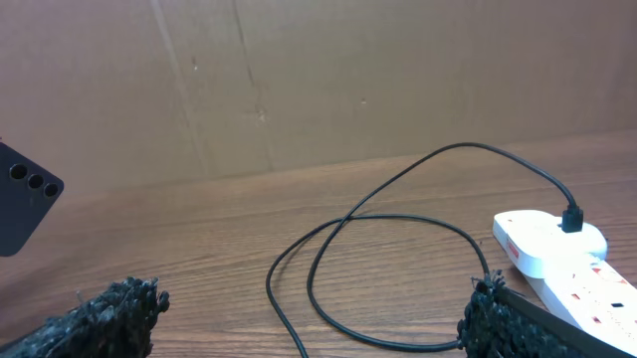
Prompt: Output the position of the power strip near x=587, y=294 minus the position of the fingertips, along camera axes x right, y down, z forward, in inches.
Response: (8.6, 2.3, 6.4)

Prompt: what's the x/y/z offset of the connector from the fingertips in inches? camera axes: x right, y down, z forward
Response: (8.5, -0.2, 6.8)

